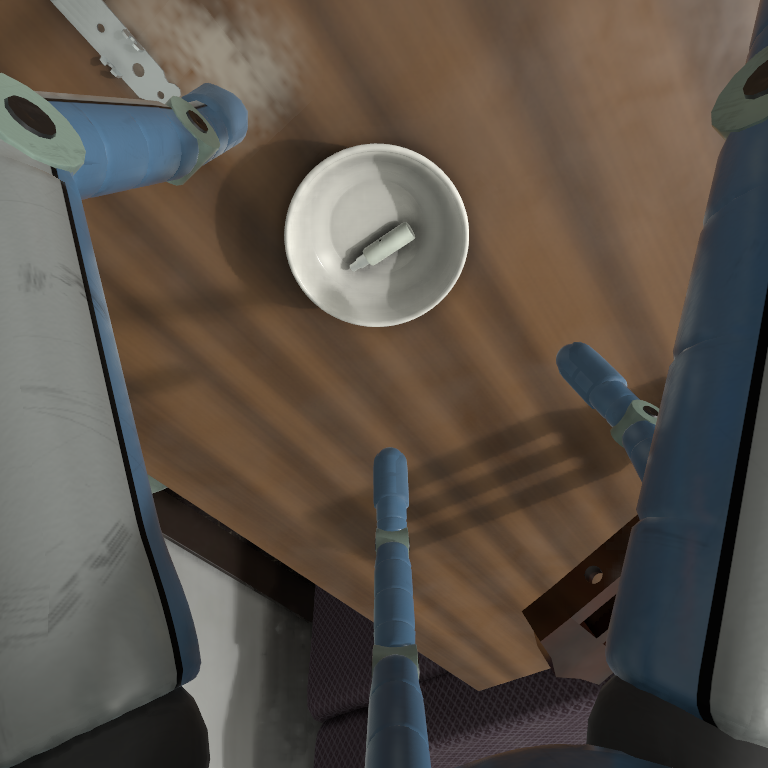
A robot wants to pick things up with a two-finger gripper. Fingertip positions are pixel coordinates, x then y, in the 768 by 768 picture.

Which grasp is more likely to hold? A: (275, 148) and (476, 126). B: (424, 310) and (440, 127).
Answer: B

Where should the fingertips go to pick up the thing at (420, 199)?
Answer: [[287, 176], [474, 208]]

